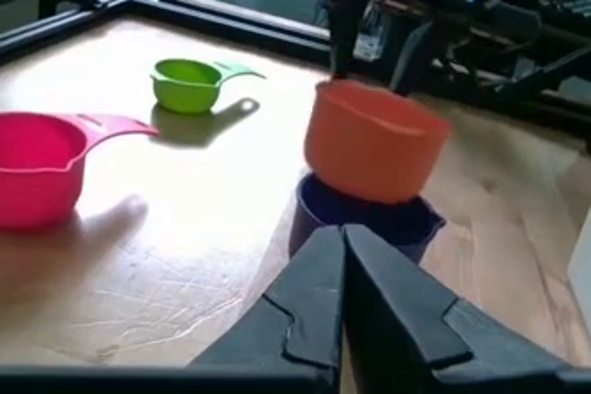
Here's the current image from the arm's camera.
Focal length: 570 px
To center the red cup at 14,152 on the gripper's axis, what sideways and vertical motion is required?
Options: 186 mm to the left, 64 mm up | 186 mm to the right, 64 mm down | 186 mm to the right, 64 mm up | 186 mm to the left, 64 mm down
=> 186 mm to the left, 64 mm down
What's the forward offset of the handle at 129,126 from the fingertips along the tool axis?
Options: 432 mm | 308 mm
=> 308 mm
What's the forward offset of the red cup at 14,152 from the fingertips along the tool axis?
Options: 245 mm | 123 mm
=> 245 mm
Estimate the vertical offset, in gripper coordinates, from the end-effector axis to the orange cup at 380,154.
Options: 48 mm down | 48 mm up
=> 48 mm down
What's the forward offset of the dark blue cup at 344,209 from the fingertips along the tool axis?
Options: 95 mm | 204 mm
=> 204 mm
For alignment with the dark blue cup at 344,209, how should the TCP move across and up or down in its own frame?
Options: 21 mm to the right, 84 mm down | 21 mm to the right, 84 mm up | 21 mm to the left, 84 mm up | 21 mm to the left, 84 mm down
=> 21 mm to the right, 84 mm down
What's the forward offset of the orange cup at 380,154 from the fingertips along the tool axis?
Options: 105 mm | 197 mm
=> 197 mm
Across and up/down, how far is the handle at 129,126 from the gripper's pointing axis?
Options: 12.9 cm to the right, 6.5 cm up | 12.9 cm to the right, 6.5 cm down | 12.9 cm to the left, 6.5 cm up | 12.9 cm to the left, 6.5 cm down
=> 12.9 cm to the left, 6.5 cm down
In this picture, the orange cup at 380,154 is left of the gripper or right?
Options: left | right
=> right
